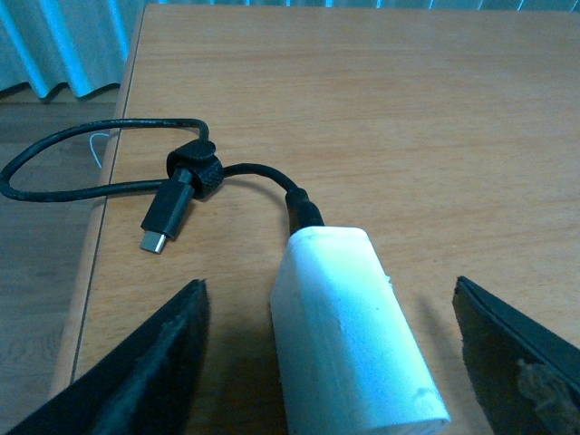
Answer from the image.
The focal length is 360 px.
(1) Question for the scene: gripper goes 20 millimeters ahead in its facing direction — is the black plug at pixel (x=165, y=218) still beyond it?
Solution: yes
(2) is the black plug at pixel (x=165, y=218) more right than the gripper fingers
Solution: no
